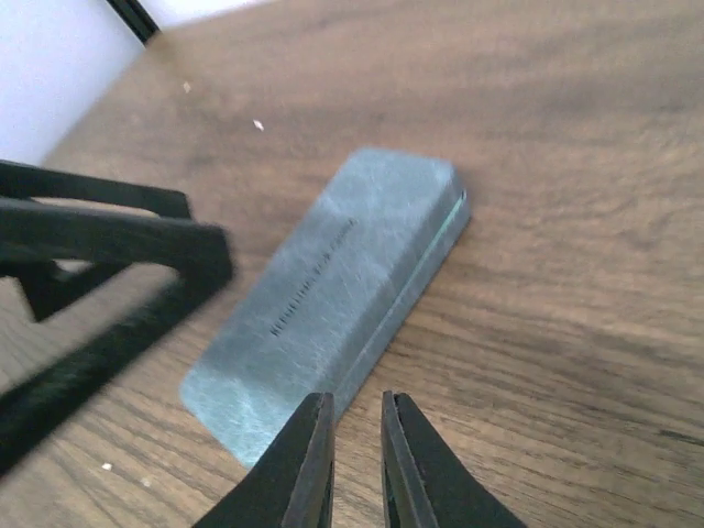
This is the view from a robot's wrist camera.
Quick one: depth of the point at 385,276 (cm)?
18 cm.
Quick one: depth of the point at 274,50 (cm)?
45 cm.
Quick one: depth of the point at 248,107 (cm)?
40 cm.
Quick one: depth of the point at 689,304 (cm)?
16 cm.
